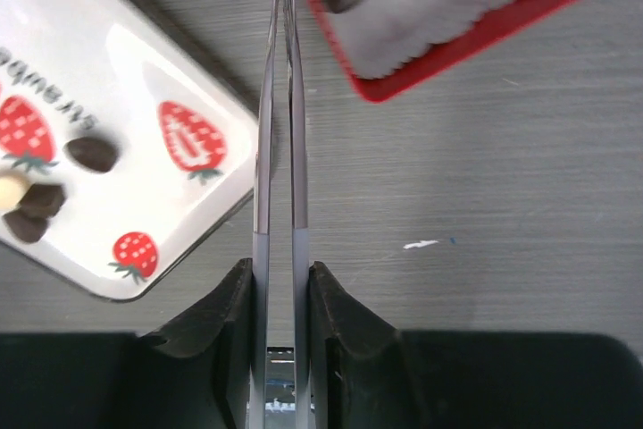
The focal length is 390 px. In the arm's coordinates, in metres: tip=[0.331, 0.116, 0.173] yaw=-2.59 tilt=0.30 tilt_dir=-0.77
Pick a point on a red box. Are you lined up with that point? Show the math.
Red box: at (480, 35)
Spot straight below the gripper: (298, 124)
Offset right in the picture ≈ 0.097 m
Offset up in the picture ≈ 0.067 m
Picture right, in the arm's axes = (cos(yaw), sin(yaw)) = (cos(-2.59), sin(-2.59)) = (-0.852, -0.524)
Picture up, in the arm's axes = (-sin(yaw), cos(yaw)) = (0.524, -0.852)
Move = offset right * picture right + offset up * picture up = 0.097 * (-0.852, -0.524) + 0.067 * (0.524, -0.852) = (-0.048, -0.108) m
New position = tip + move = (0.331, 0.116) + (-0.048, -0.108) = (0.283, 0.008) m
Distance to move = sqrt((-0.048)^2 + (-0.108)^2) = 0.118 m
Lined up (within 0.02 m)? 0.118 >= 0.02, so no
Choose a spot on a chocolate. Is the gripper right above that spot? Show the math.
Chocolate: at (93, 152)
Spot straight below the gripper: (298, 124)
Offset right in the picture ≈ -0.153 m
Offset up in the picture ≈ -0.019 m
Picture right, in the arm's axes = (cos(yaw), sin(yaw)) = (cos(-2.59), sin(-2.59)) = (-0.852, -0.524)
Picture up, in the arm's axes = (-sin(yaw), cos(yaw)) = (0.524, -0.852)
Move = offset right * picture right + offset up * picture up = -0.153 * (-0.852, -0.524) + (-0.019) * (0.524, -0.852) = (0.120, 0.096) m
New position = tip + move = (0.331, 0.116) + (0.120, 0.096) = (0.451, 0.212) m
Distance to move = sqrt(0.120^2 + 0.096^2) = 0.154 m
Lined up (within 0.02 m)? 0.154 >= 0.02, so no
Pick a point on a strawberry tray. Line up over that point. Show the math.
Strawberry tray: at (70, 78)
Spot straight below the gripper: (298, 124)
Offset right in the picture ≈ -0.163 m
Offset up in the picture ≈ 0.031 m
Picture right, in the arm's axes = (cos(yaw), sin(yaw)) = (cos(-2.59), sin(-2.59)) = (-0.852, -0.524)
Picture up, in the arm's axes = (-sin(yaw), cos(yaw)) = (0.524, -0.852)
Move = offset right * picture right + offset up * picture up = -0.163 * (-0.852, -0.524) + 0.031 * (0.524, -0.852) = (0.155, 0.059) m
New position = tip + move = (0.331, 0.116) + (0.155, 0.059) = (0.486, 0.175) m
Distance to move = sqrt(0.155^2 + 0.059^2) = 0.166 m
Already lined up (within 0.02 m)? 0.166 >= 0.02, so no
